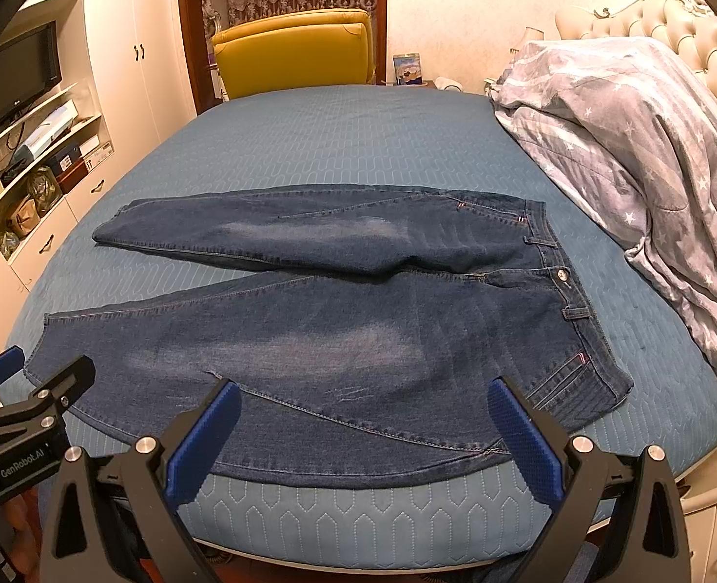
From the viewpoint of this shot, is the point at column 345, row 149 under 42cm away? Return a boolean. False
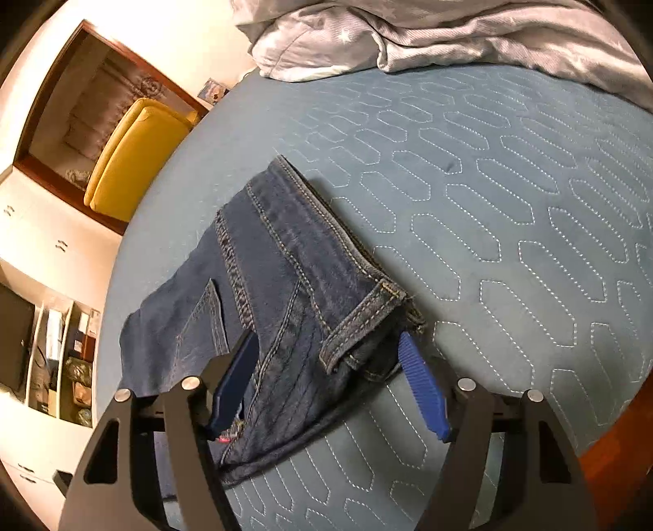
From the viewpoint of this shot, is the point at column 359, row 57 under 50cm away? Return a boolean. True
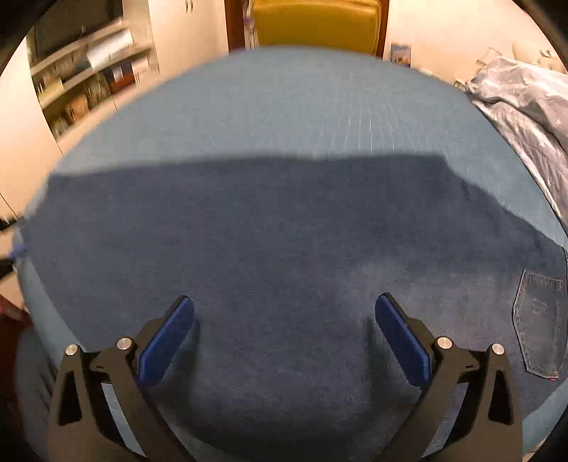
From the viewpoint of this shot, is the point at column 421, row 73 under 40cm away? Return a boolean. False
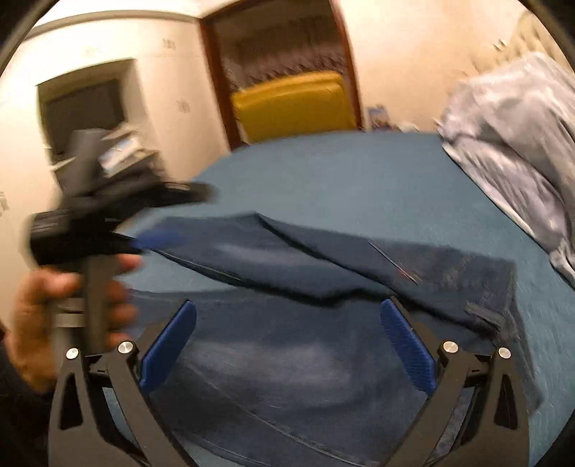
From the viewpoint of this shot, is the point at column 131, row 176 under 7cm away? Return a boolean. False
